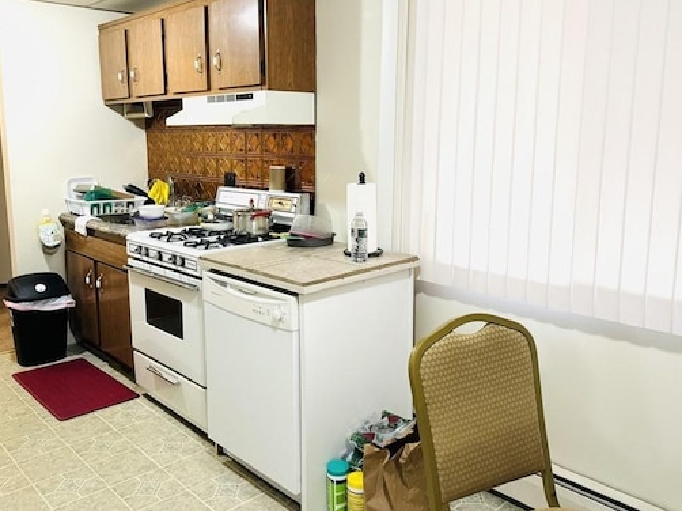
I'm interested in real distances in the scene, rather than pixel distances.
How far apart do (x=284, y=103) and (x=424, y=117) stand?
74cm

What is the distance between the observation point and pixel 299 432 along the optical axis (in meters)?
2.34

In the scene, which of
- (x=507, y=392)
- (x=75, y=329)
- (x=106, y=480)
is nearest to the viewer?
(x=507, y=392)

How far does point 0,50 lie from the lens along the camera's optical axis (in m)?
3.73

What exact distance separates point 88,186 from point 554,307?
3225 mm

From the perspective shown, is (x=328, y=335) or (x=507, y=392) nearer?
(x=507, y=392)

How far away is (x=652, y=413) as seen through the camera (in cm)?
216

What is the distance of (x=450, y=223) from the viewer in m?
2.58

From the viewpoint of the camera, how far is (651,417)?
2.16 meters

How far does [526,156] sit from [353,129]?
3.15ft

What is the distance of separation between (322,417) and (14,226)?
8.94 feet

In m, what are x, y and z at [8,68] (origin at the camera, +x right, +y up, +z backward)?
(-2.10, 1.18, -3.79)

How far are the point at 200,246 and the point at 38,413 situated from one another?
130cm

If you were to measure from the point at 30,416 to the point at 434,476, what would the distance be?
2475 mm

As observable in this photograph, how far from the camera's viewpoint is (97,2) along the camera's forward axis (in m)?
3.92

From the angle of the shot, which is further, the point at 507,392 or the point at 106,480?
the point at 106,480

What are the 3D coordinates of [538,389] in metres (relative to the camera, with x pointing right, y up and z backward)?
(0.55, -0.37, -1.79)

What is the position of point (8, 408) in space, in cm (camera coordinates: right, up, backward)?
(-177, -82, -327)

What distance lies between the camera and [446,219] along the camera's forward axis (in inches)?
102

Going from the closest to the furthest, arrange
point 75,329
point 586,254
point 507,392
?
1. point 507,392
2. point 586,254
3. point 75,329

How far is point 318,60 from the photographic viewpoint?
3.07 m

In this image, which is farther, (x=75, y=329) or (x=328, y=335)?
(x=75, y=329)

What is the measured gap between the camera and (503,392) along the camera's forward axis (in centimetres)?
171
